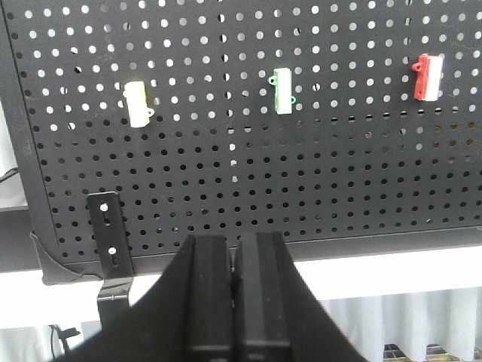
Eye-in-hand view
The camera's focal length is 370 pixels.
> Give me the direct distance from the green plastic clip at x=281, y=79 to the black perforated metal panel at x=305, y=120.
0.048 metres
